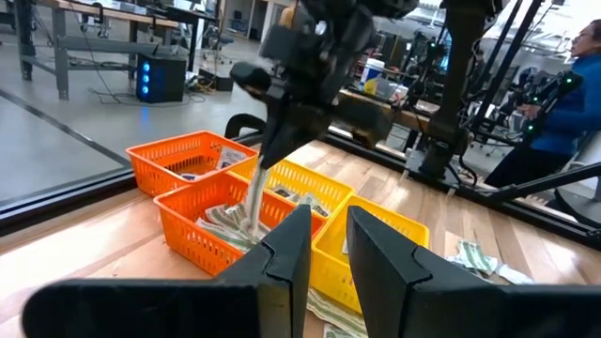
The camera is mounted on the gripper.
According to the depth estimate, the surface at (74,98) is 249.3 centimetres from the camera.
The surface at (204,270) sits 31.0 centimetres from the camera.
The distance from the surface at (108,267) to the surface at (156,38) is 326.6 centimetres.
